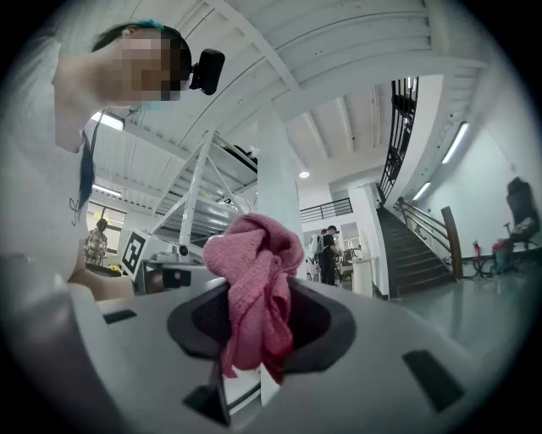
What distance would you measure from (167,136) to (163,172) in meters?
1.113

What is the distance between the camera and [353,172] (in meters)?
4.901

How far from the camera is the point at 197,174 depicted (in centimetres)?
56.3

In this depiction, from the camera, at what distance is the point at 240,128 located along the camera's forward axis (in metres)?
1.548

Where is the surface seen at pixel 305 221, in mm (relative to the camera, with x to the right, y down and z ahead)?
(1703, 290, 5895)

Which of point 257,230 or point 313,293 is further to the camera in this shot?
point 257,230

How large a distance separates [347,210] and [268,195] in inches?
206.69

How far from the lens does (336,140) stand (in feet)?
14.013

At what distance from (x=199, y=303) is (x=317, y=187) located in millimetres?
6392

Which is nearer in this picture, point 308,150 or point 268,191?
point 268,191

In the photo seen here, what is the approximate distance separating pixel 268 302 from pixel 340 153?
6.474m

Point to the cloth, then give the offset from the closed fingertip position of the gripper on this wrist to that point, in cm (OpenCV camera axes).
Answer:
[255,289], offset (-0.3, -0.1, -2.4)

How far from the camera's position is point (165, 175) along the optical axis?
2.347 m

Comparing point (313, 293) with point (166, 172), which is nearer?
point (313, 293)

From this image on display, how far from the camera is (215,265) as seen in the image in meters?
0.088

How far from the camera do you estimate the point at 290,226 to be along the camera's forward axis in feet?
2.475

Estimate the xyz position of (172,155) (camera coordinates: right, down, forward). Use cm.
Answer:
(-148.4, -92.0, 157.7)

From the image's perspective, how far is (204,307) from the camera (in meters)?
0.062
